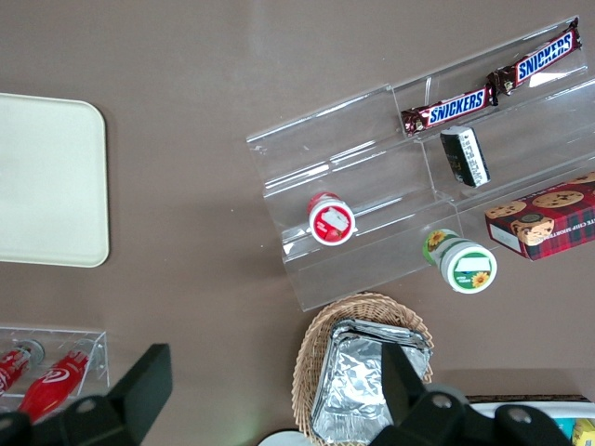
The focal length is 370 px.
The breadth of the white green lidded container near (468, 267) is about 0.046 meters.
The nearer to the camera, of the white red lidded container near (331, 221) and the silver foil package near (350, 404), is the white red lidded container.
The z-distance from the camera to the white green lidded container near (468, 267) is 0.367 meters.
